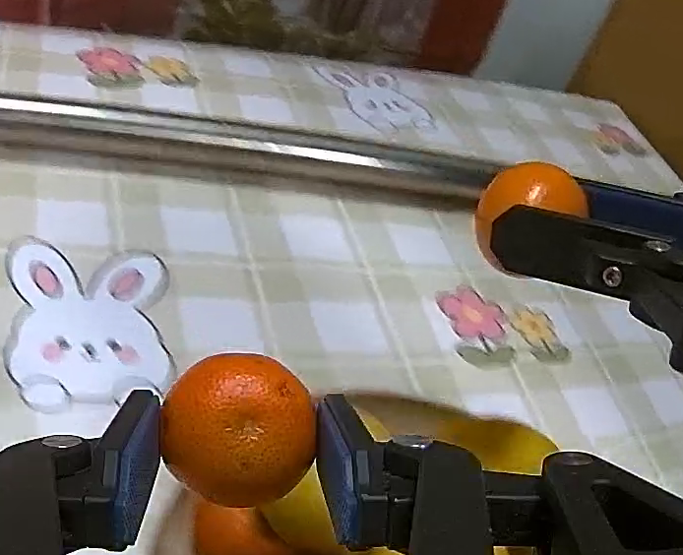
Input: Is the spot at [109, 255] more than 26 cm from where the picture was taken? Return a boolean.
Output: True
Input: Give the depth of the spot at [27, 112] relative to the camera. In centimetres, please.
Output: Estimated at 34.7 cm.
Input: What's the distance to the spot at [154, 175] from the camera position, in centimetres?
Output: Roughly 38.2 cm from the viewpoint.
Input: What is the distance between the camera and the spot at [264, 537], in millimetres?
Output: I'd say 224 mm.
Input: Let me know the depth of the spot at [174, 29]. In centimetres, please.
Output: Maybe 71.0 cm.
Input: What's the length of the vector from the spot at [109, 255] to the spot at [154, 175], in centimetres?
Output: roughly 6.8 cm
